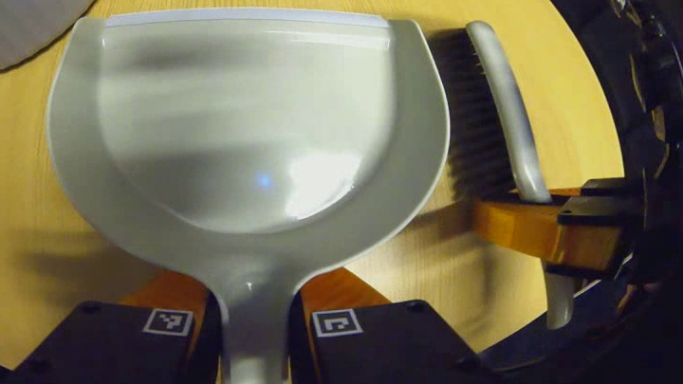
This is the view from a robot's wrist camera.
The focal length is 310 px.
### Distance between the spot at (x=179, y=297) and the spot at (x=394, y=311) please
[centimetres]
7.0 centimetres

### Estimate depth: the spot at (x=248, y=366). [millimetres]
92 millimetres

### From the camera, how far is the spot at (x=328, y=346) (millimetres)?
71 millimetres

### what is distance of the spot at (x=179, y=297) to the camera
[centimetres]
8.9 centimetres

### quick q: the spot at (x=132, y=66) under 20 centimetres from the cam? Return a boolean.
true

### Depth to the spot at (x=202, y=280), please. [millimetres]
100 millimetres

